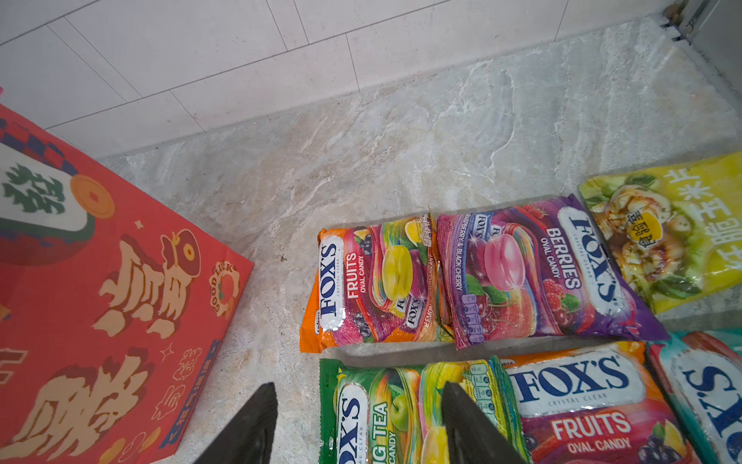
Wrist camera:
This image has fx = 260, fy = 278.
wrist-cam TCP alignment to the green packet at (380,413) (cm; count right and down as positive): (1.8, 9.9)
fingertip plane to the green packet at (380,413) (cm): 5.9
